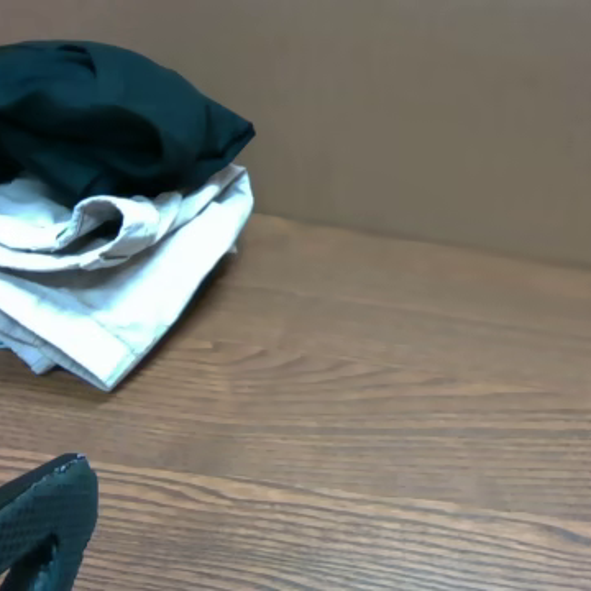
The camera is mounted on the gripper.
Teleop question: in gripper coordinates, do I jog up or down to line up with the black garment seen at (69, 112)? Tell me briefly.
It's up.

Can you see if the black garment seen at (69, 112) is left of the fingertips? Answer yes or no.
Yes

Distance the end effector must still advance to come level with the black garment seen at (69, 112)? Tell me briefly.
About 26.1 cm.

